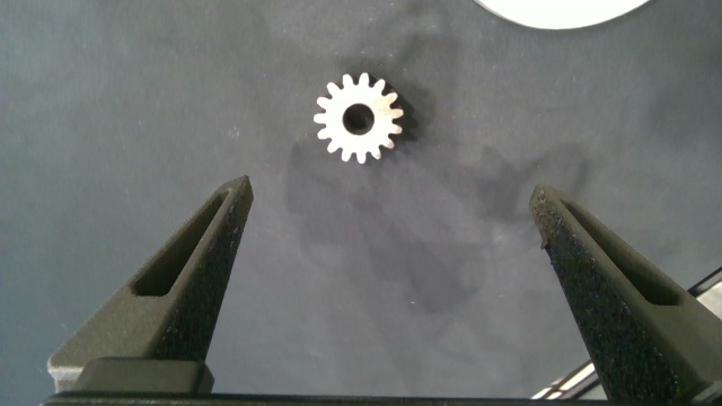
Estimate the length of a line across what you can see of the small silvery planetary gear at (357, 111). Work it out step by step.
Actual size ≈ 3.7 cm
Edge pixels: (355, 154), (360, 75)
Size in the image = √((360 − 355)² + (154 − 75)²) = 79 px
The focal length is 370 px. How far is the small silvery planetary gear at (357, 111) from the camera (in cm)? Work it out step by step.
Depth = focal length × actual size ÷ size in the image = 370 × 3.7 ÷ 79 = 17.3 cm
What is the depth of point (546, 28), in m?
0.175
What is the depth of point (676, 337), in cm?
6.9
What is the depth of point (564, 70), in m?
0.186
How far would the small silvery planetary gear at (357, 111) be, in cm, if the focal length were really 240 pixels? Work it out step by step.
Depth = focal length × actual size ÷ size in the image = 240 × 3.7 ÷ 79 = 11.2 cm
